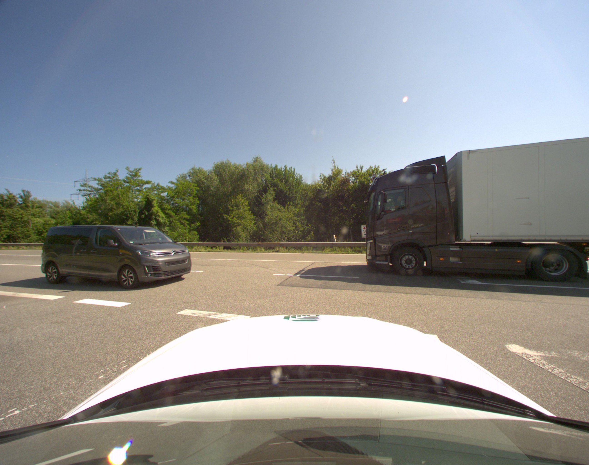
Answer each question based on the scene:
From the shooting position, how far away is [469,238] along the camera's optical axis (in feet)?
22.8

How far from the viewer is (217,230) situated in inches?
1573

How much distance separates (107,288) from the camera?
6.51m

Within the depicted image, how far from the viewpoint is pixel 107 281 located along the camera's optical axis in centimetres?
658

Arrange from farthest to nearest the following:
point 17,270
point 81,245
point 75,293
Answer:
point 17,270, point 81,245, point 75,293

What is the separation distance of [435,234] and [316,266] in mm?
4563

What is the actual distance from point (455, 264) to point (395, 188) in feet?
9.94

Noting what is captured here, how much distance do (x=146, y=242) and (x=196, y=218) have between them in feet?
110

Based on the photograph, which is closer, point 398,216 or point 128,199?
point 398,216

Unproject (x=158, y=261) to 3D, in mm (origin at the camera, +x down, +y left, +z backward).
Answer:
(979, 4573, -7206)

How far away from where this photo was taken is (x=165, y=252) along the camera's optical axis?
24.5 feet

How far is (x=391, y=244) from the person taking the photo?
24.8 ft

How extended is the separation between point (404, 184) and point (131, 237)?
10310 millimetres

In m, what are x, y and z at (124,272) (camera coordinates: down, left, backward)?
(1.18, 5.03, -6.37)

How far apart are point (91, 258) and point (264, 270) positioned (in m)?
5.46

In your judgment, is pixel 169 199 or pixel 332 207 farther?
pixel 169 199

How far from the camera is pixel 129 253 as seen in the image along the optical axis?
21.5 ft

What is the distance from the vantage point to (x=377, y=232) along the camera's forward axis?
304 inches

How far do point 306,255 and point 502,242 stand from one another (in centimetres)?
948

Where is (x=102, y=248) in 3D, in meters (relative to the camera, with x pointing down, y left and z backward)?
(0.52, 5.87, -6.60)

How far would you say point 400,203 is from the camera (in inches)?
299

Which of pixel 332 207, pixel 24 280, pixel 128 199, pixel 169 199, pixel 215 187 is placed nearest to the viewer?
pixel 24 280
